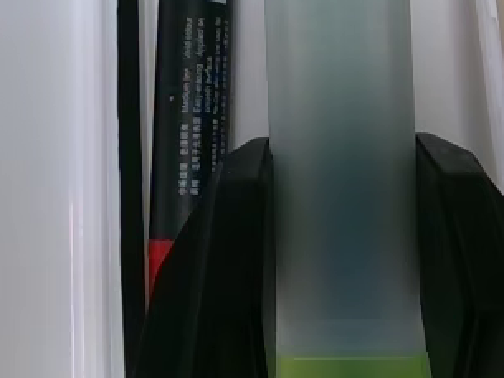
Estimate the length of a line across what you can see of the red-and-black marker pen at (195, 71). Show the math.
Real size ≈ 1.8 cm
Edge pixels: (155, 70), (231, 73)
Size in the image = √((231 − 155)² + (73 − 70)²) = 76 px
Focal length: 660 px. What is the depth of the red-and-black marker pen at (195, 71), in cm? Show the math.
Distance from the camera = focal length × real size ÷ size in the image = 660 × 1.8 ÷ 76 = 15.6 cm
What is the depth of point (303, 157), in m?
0.108
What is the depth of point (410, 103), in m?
0.110
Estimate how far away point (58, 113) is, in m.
0.151
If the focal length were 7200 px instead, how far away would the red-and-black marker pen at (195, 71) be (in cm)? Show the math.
Distance from the camera = focal length × real size ÷ size in the image = 7200 × 1.8 ÷ 76 = 170.5 cm
